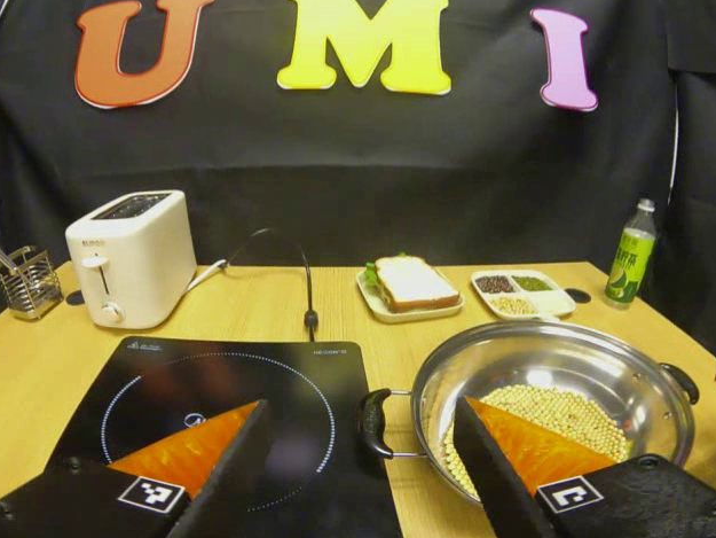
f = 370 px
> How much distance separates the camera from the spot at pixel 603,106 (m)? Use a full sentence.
The camera's distance to the spot at pixel 603,106 comes out to 0.661 metres.
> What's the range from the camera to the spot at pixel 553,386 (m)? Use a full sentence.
The spot at pixel 553,386 appears at a camera distance of 0.321 metres.
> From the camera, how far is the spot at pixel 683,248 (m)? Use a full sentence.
The distance between the lens and the spot at pixel 683,248 is 0.666 metres.
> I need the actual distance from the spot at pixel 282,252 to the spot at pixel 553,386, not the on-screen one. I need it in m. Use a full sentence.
The actual distance between the spot at pixel 282,252 and the spot at pixel 553,386 is close to 0.564 metres.
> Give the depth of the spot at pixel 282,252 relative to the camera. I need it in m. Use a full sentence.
The scene depth at the spot at pixel 282,252 is 0.725 metres.
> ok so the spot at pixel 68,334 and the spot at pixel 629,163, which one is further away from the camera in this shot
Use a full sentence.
Between the spot at pixel 68,334 and the spot at pixel 629,163, the one lying at greater depth is the spot at pixel 629,163.
